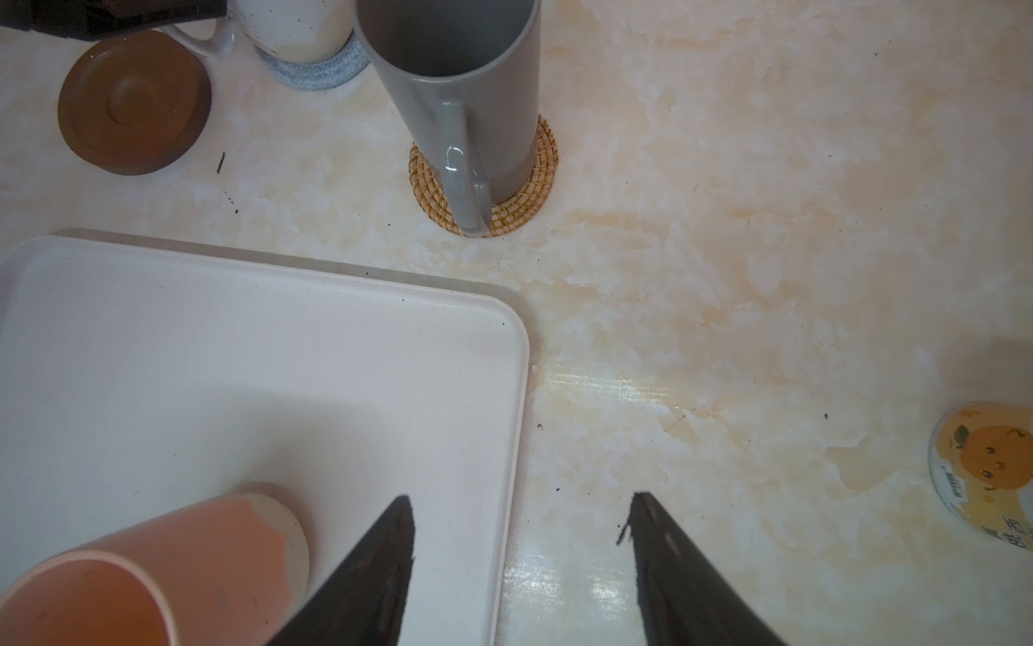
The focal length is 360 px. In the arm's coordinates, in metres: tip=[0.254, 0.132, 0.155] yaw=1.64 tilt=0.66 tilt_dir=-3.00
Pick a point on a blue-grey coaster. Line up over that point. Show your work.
Blue-grey coaster: at (312, 70)
Spot straight below the gripper: (529, 434)
Offset right in the image ≈ -0.164 m
Offset up in the image ≈ 0.252 m
Image right, in the arm's axes = (cos(yaw), sin(yaw)) = (cos(1.64), sin(1.64)) = (-0.069, 0.998)
Image up, in the arm's axes = (-sin(yaw), cos(yaw)) = (-0.998, -0.069)
Move = offset right · image right + offset up · image up = -0.164 · (-0.069, 0.998) + 0.252 · (-0.998, -0.069) = (-0.240, -0.181) m
Goal = tip + move = (0.254, 0.132) + (-0.240, -0.181) = (0.014, -0.049) m
Distance to move = √((-0.240)² + (-0.181)²) = 0.301 m
Already lined up (within 0.02 m)? 0.301 ≥ 0.02, so no
